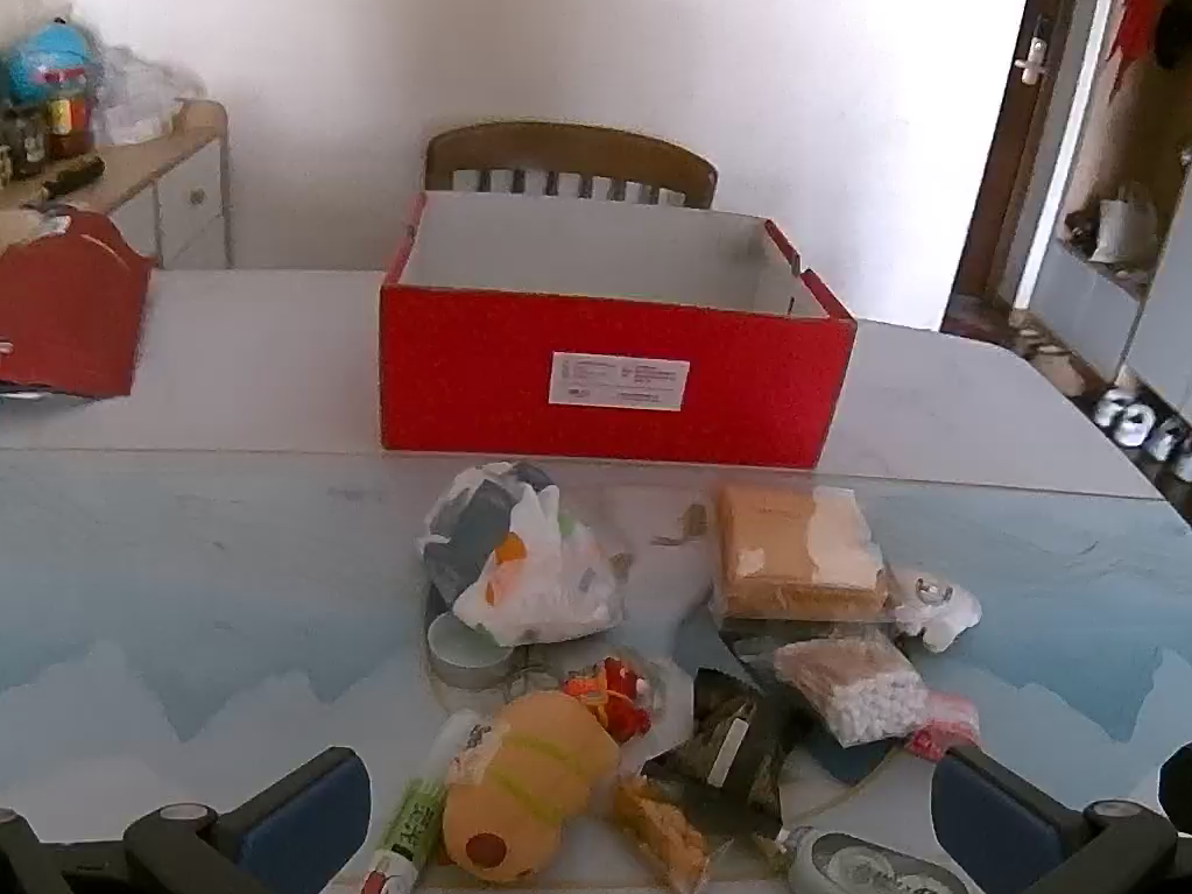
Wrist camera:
Q1. To grab the red bag near 51,318, should the gripper move toward the right or left side of the image?
A1. left

Q2. Which way, right or left, should the view swing so the shot moves off the glue tube near 395,856 and onto the dark foil pack near 727,751?
A2. right

Q3. Treating the image as a 2D array with row 0 at the bottom, is the glue tube near 395,856 in a higher-numbered row than the tan packet near 797,551?
A3. no

Q4. If a robot cleared objects in order of distance from the camera, farthest first, would the tan packet near 797,551 be cleared before the orange plush toy near 523,792?
A4. yes

